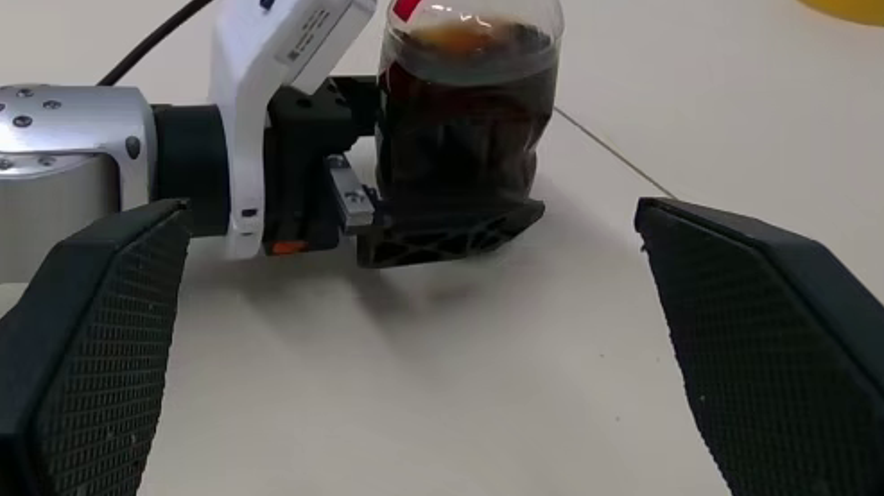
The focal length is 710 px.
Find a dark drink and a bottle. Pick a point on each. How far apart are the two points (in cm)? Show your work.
Dark drink: at (465, 86), depth ≈ 23.8 cm
Bottle: at (472, 38), depth ≈ 23.4 cm
Difference in the image plane ≈ 1.6 cm
Depth difference = 23.8 - 23.4 = 0.4 cm
Total distance = √(difference in the image plane² + depth difference²) = √(1.6² + 0.4²) = 1.6 cm
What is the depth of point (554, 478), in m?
0.229
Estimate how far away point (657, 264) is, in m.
0.100
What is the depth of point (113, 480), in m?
0.072
